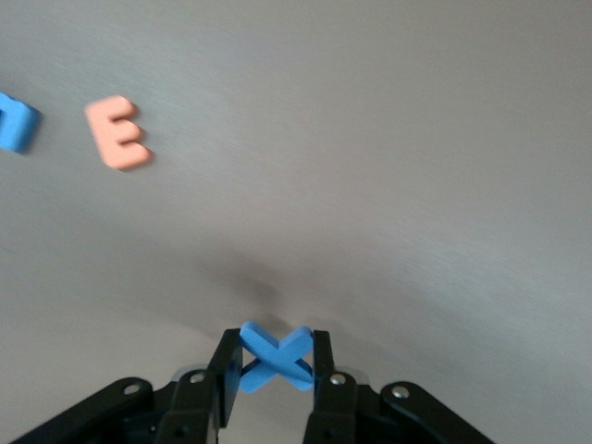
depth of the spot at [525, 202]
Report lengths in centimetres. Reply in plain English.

It's roughly 19.3 cm from the lens.

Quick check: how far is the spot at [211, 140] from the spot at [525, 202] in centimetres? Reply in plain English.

Roughly 17.0 cm in a straight line.

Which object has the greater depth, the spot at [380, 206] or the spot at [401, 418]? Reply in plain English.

The spot at [380, 206] sits farther back.

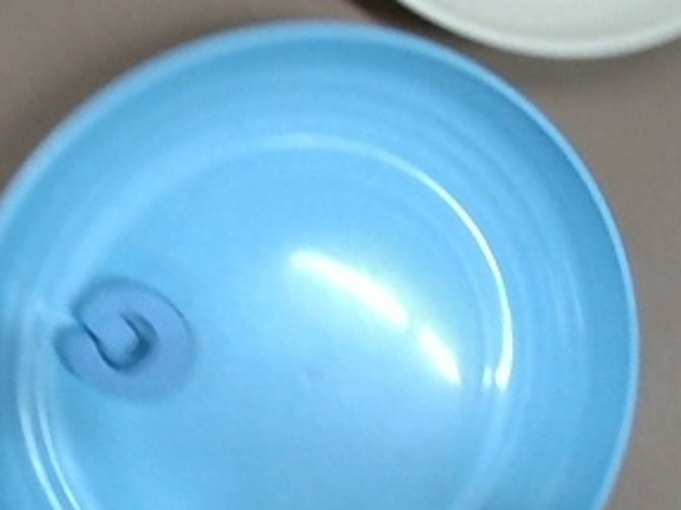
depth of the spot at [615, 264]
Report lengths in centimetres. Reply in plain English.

It's roughly 27.7 cm from the lens.

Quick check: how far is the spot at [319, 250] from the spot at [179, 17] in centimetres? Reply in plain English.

Roughly 7.6 cm in a straight line.

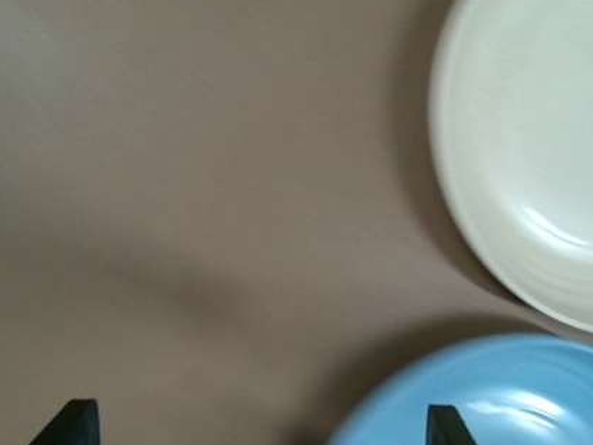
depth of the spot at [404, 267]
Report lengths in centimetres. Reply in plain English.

It's roughly 26.7 cm from the lens.

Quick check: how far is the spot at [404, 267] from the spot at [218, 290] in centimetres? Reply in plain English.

Roughly 8.8 cm in a straight line.

